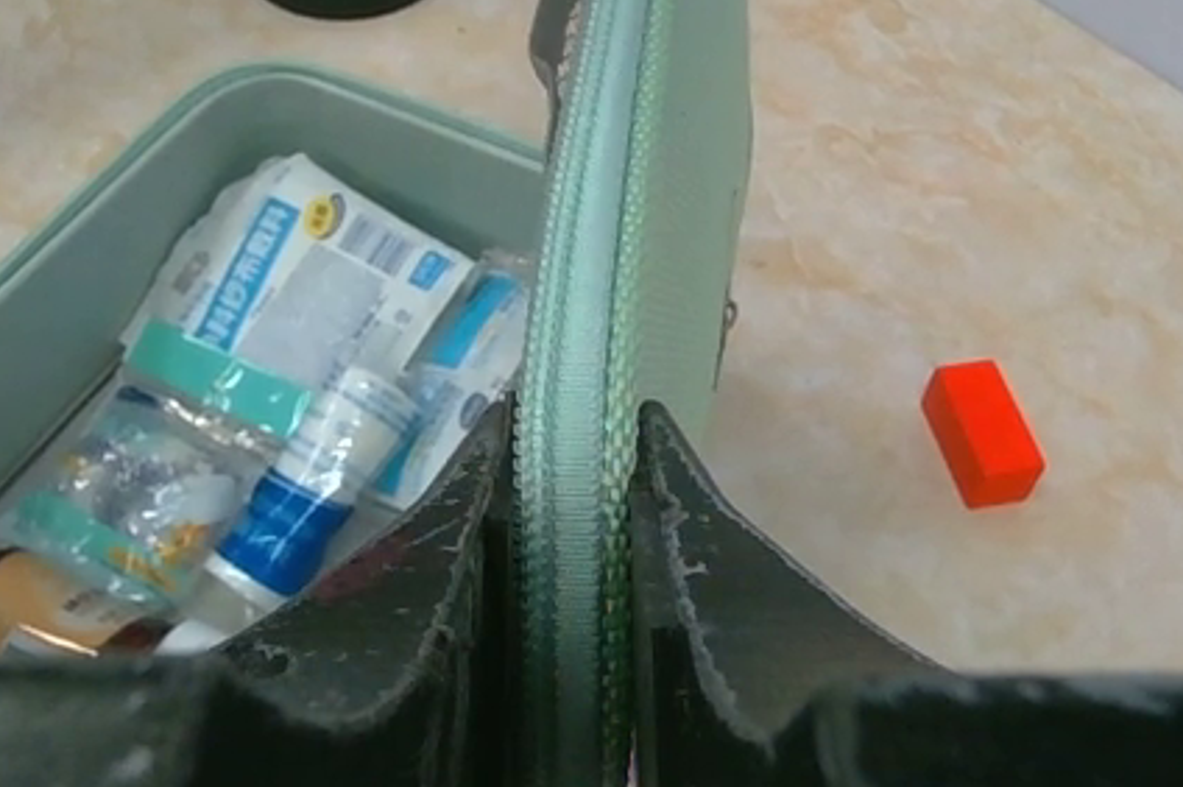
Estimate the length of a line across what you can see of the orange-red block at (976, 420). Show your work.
Real size ≈ 5.4 cm
Endpoints: (952, 368), (1012, 500)
Size in pixels = √((1012 - 952)² + (500 - 368)²) = 145 px
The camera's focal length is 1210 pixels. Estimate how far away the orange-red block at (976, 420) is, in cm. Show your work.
Depth = focal length · real size / size in pixels = 1210 · 5.4 / 145 = 45.1 cm
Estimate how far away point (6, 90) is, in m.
0.583
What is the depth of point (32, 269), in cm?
40.9
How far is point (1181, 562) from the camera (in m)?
0.448
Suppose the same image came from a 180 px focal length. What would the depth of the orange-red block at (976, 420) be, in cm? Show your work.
Depth = focal length · real size / size in pixels = 180 · 5.4 / 145 = 6.7 cm
